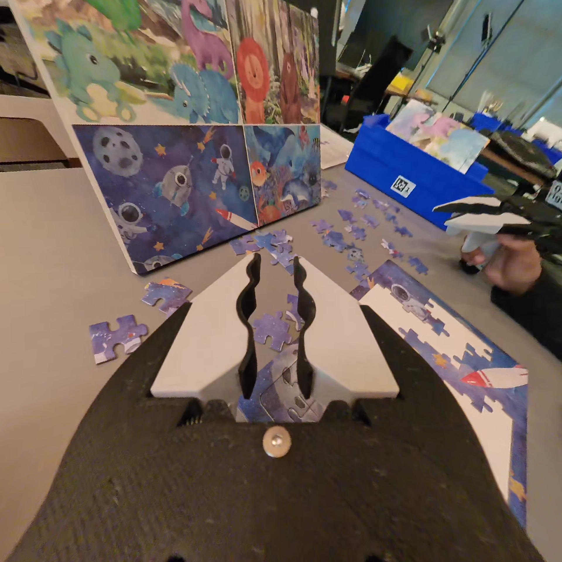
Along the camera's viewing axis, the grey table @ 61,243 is 206 mm out.
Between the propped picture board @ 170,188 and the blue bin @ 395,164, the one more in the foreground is the propped picture board.
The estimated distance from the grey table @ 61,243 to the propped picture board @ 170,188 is 107 mm.
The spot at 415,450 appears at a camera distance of 49 mm.
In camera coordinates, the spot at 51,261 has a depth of 193 mm.
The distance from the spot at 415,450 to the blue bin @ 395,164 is 559 mm.
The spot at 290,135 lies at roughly 307 mm from the camera.
